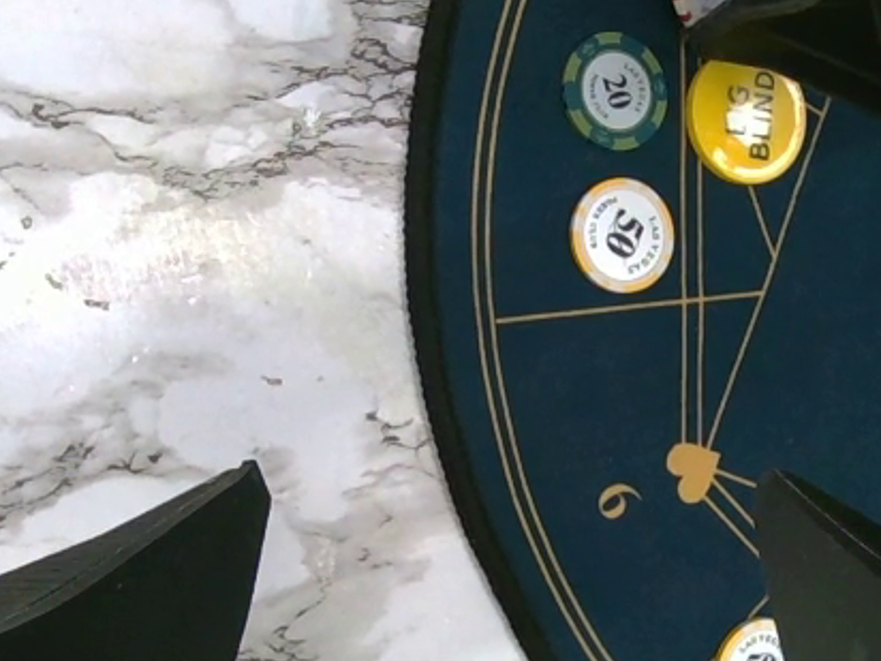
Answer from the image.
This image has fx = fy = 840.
Looking at the gripper, is the green chip located at (612, 73) off to its left or its right? Answer: right
please estimate depth for the green chip located at (612, 73)
In centimeters, please. Digits only. Answer: 29.1
